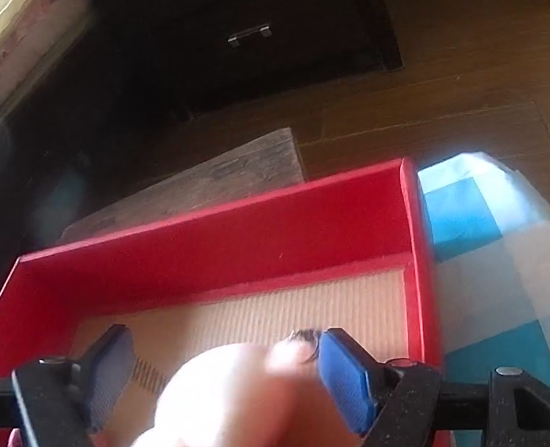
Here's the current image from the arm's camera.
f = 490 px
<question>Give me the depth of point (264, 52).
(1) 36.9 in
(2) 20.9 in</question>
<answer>1</answer>
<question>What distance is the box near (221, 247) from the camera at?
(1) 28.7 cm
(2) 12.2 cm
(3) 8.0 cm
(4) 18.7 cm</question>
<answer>1</answer>
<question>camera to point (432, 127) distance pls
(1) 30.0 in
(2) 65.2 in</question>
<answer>1</answer>
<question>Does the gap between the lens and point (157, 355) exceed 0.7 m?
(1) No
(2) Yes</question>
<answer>1</answer>
